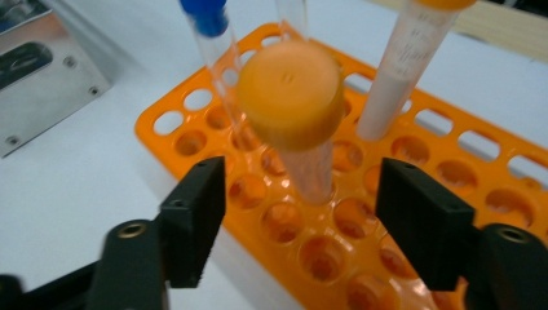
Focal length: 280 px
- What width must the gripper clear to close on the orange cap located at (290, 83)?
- 19 mm
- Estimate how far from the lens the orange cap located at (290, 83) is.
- 52 mm
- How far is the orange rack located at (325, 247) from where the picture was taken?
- 117 mm
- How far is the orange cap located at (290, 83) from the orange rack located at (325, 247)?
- 85 mm
